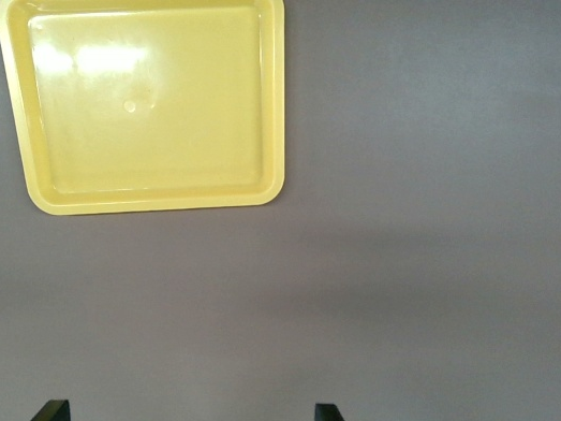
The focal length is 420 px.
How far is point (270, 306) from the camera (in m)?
0.628
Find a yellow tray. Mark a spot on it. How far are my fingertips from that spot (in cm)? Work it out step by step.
Where the fingertips would meet: at (196, 410), depth ≈ 16.4 cm
Yellow tray: at (148, 101), depth ≈ 53.3 cm
Forward = object depth - fingertip depth = 53.3 - 16.4 = 36.9 cm
Right of the fingertips ≈ -8.6 cm
Down from the fingertips ≈ -26.3 cm
Straight-line distance = sqrt(forward^2 + right^2 + down^2) = sqrt(36.9^2 + (-8.6)^2 + (-26.3)^2) = 46.1 cm
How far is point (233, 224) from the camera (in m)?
0.588
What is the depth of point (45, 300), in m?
0.612
